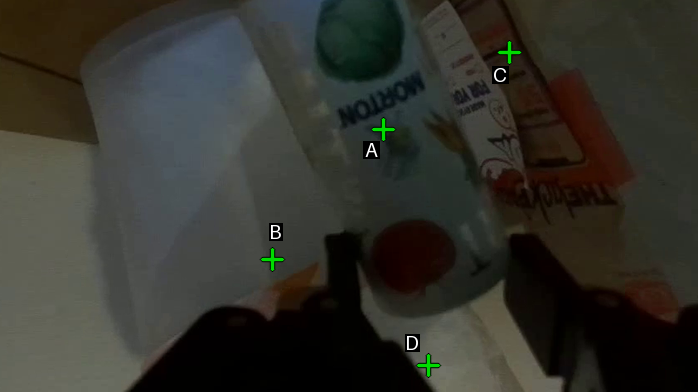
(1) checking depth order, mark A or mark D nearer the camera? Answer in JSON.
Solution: {"result": "mark A"}
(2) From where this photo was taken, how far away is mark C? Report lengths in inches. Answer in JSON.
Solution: {"result_in": 12.3}
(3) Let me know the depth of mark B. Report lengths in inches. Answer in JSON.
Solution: {"result_in": 12.6}
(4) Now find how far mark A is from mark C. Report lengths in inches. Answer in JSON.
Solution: {"result_in": 7.4}
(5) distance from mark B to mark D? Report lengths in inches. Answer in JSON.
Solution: {"result_in": 4.1}
